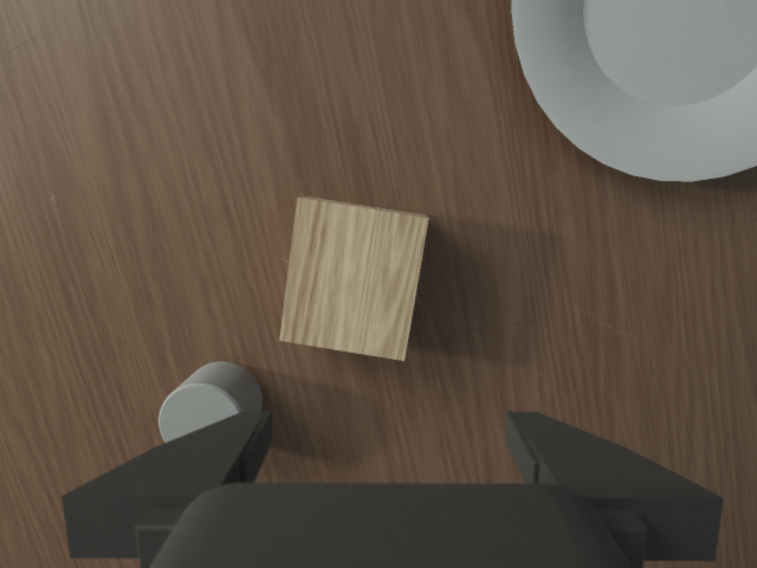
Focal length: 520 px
need to line up on the block, how much each way
A: left: 16 mm, up: 24 mm B: left: 16 mm, down: 24 mm
Answer: A
Which side of the fingers is the cylinder on, and how far over?
A: left: 83 mm B: right: 83 mm
Answer: A
Figure out whether the spot at (704, 170) lies left or right of the hand.
A: right B: left
Answer: A
Please report the distance between the fingertips and the spot at (291, 56).
A: 184 mm B: 347 mm
Answer: A
How should I move, left or right, to get my gripper in line with the spot at (40, 417)?
A: right B: left
Answer: B
Does the TCP fall short of the cylinder after 200 mm along its heading?
A: No B: Yes
Answer: A
